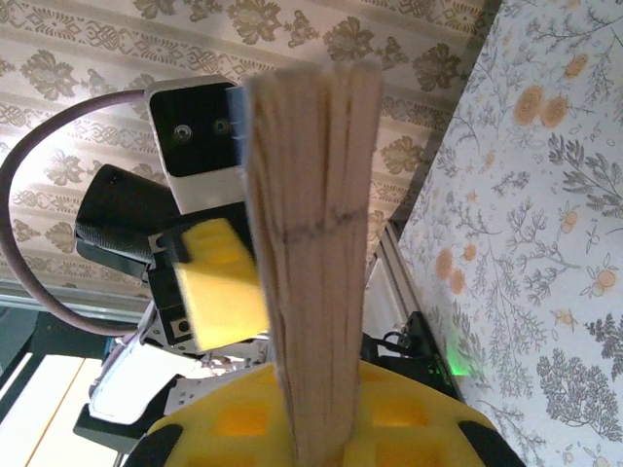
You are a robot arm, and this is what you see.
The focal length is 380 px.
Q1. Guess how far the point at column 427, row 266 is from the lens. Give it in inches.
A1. About 20.6 in.

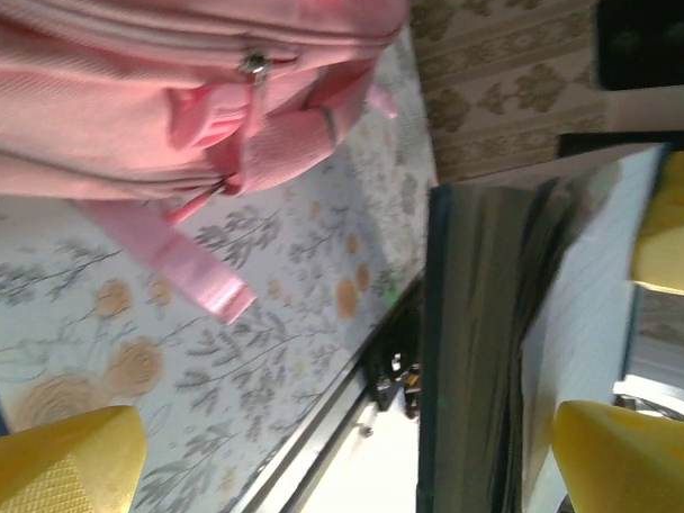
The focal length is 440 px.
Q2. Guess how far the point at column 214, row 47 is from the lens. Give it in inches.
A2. About 6.1 in.

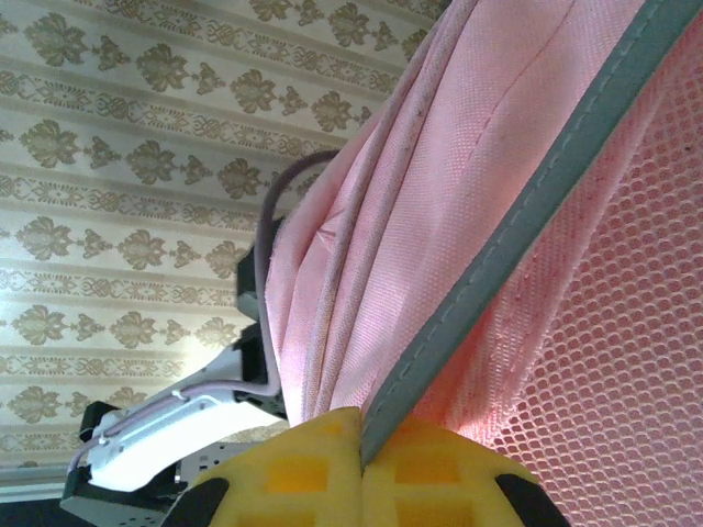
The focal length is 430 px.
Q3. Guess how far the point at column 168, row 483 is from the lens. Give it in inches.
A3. About 16.9 in.

